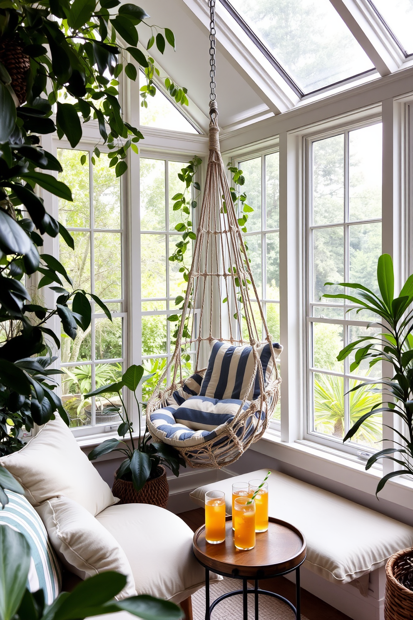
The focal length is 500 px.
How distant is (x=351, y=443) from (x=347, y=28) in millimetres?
2261

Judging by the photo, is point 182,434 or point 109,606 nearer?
point 109,606

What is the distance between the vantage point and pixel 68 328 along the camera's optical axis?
1264 millimetres

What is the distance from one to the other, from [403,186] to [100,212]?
1.92 meters

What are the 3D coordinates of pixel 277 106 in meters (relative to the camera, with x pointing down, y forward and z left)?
(-1.27, 3.09, -0.44)

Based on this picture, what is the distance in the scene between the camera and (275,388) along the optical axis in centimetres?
270

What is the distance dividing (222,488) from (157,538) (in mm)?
796

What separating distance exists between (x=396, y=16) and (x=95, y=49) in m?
2.07

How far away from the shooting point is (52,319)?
309cm

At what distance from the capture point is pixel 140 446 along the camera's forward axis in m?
2.85

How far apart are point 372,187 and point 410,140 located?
305mm

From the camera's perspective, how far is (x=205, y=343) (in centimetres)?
388

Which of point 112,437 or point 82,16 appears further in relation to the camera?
point 112,437

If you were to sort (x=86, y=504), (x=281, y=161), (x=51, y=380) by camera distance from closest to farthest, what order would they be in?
1. (x=51, y=380)
2. (x=86, y=504)
3. (x=281, y=161)

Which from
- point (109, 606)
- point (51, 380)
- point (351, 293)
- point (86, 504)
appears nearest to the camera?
point (109, 606)

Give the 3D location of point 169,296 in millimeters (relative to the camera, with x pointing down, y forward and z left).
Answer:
(-103, 3668, 275)

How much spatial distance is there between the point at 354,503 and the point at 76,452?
145 centimetres

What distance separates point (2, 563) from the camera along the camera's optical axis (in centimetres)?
41

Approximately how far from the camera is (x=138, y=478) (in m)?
2.49

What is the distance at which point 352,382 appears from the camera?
2.81 meters

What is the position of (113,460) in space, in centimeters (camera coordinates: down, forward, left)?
(99, 327, 61)

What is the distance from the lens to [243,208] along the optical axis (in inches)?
138
